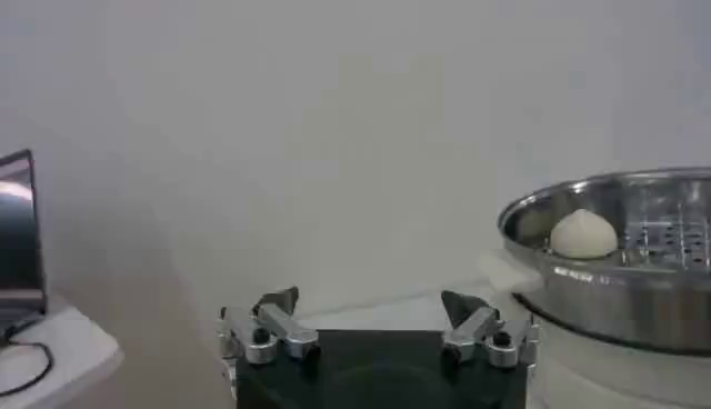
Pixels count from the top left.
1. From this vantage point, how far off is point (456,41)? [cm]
That's 60.8 centimetres.
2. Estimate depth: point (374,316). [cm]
Approximately 72.1 centimetres.
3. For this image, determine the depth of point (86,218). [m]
I'd estimate 0.746 metres.
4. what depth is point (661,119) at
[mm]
607 millimetres from the camera.
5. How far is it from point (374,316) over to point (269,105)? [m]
The distance is about 0.448 metres.
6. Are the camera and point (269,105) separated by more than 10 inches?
yes
